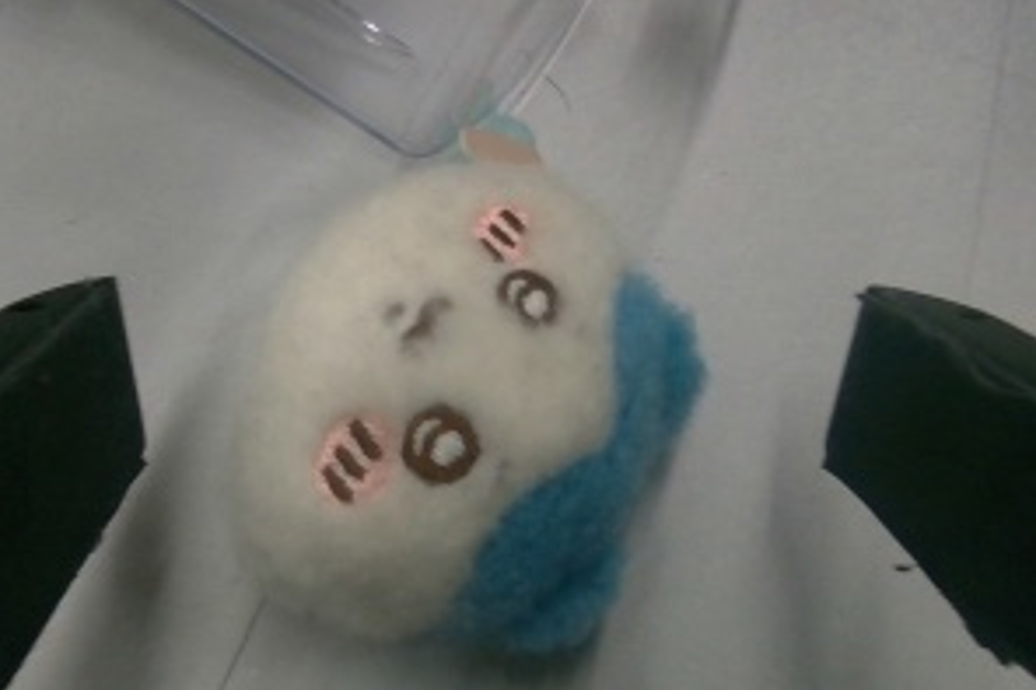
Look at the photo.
Q1. Does the plush fit in 7.5 centimeters of space side to side? (yes/no)
A1. yes

